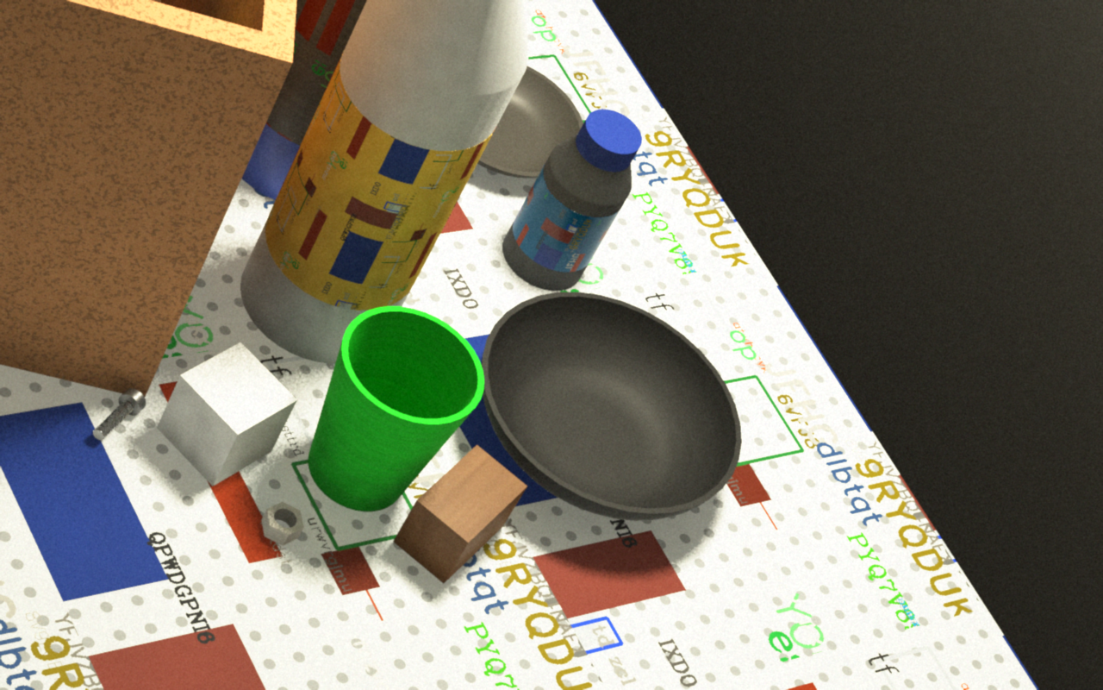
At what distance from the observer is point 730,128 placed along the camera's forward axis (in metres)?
1.94

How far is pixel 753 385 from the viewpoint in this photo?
57.77 inches

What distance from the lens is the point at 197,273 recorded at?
4.093 ft

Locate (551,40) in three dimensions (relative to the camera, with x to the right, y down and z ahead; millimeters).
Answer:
(0, -168, 1585)

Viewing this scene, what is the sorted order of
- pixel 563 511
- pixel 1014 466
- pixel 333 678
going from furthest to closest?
pixel 1014 466 → pixel 563 511 → pixel 333 678

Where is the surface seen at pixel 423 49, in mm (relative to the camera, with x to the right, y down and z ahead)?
(-55, -126, 1229)

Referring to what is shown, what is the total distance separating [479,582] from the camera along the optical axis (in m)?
1.31

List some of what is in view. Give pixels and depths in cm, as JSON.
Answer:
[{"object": "nut", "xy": [286, 517], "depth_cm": 129.0}, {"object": "block", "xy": [459, 513], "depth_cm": 129.2}]

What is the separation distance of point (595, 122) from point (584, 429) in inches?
5.92

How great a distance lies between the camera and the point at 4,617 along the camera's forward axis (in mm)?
1202

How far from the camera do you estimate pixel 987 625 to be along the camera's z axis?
142.0 cm

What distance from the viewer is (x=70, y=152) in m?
1.19

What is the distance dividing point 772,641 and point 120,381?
33.0cm

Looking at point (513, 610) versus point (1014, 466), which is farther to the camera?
point (1014, 466)

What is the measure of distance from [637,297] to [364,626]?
0.28m

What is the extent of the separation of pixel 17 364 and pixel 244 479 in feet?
0.37

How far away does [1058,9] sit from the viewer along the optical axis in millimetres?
1672

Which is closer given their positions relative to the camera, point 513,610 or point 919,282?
point 513,610
